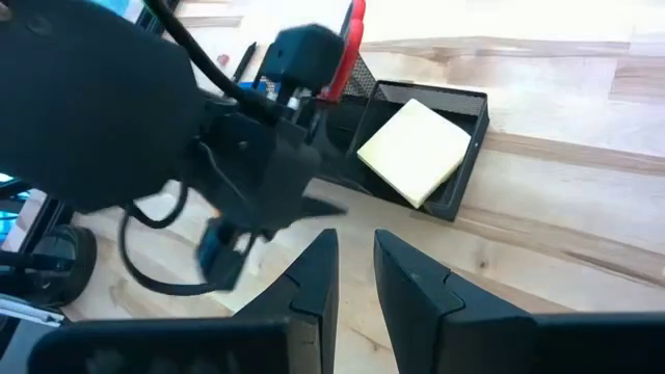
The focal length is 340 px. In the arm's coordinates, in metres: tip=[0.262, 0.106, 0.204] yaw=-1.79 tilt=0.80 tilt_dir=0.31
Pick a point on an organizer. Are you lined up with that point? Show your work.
Organizer: at (458, 191)
Going straight down, the gripper lands at: (459, 276)
Offset right in the image ≈ 0.010 m
Offset up in the image ≈ 0.072 m
Image right, in the arm's axes = (cos(yaw), sin(yaw)) = (cos(-1.79), sin(-1.79)) = (-0.217, -0.976)
Image up, in the arm's axes = (-sin(yaw), cos(yaw)) = (0.976, -0.217)
Move = offset right * image right + offset up * image up = 0.010 * (-0.217, -0.976) + 0.072 * (0.976, -0.217) = (0.068, -0.025) m
Goal = tip + move = (0.262, 0.106) + (0.068, -0.025) = (0.330, 0.081) m
Distance to move = sqrt(0.068^2 + (-0.025)^2) = 0.072 m
Lined up (within 0.02 m)? 0.072 >= 0.02, so no
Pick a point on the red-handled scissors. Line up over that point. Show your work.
Red-handled scissors: at (352, 47)
Going straight down, the gripper lands at: (459, 276)
Offset right in the image ≈ -0.039 m
Offset up in the image ≈ 0.157 m
Image right, in the arm's axes = (cos(yaw), sin(yaw)) = (cos(-1.79), sin(-1.79)) = (-0.217, -0.976)
Image up, in the arm's axes = (-sin(yaw), cos(yaw)) = (0.976, -0.217)
Move = offset right * image right + offset up * image up = -0.039 * (-0.217, -0.976) + 0.157 * (0.976, -0.217) = (0.162, 0.004) m
Goal = tip + move = (0.262, 0.106) + (0.162, 0.004) = (0.424, 0.110) m
Distance to move = sqrt(0.162^2 + 0.004^2) = 0.162 m
Lined up before the move (within 0.02 m)? 0.162 >= 0.02, so no
